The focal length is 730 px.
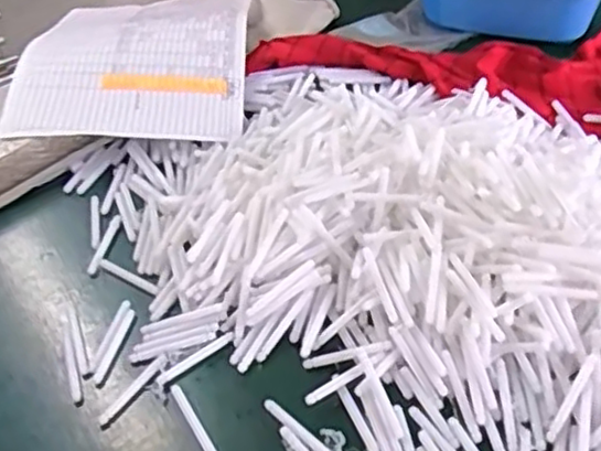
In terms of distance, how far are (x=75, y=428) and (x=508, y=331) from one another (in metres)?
0.278

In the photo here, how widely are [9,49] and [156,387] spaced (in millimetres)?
388

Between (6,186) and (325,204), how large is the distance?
0.893ft

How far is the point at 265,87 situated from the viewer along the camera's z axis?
27.10 inches

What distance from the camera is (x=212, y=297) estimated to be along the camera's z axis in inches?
19.93

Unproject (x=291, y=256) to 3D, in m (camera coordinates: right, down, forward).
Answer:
(-0.006, 0.021, 0.516)

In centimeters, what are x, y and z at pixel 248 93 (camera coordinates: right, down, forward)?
(-4.9, -12.6, 68.5)

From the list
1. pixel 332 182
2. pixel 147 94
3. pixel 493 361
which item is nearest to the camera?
pixel 493 361

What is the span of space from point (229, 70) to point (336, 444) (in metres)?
0.362

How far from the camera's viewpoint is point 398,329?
18.56 inches

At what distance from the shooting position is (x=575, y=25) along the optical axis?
69.4cm

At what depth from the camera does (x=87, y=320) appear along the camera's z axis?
1.704 ft

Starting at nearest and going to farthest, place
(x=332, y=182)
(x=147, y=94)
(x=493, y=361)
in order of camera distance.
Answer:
(x=493, y=361), (x=332, y=182), (x=147, y=94)

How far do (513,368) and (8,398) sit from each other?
1.059 ft

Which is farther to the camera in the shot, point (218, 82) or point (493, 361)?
point (218, 82)

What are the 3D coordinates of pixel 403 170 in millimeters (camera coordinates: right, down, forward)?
(77, -41, 538)

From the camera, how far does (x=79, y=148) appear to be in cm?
62.4

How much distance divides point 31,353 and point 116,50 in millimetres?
307

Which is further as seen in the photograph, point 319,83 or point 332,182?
point 319,83

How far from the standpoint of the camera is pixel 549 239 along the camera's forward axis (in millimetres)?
471

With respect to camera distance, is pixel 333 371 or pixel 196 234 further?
pixel 196 234

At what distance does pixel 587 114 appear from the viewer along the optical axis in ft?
2.026

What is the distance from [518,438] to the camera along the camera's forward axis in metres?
0.430
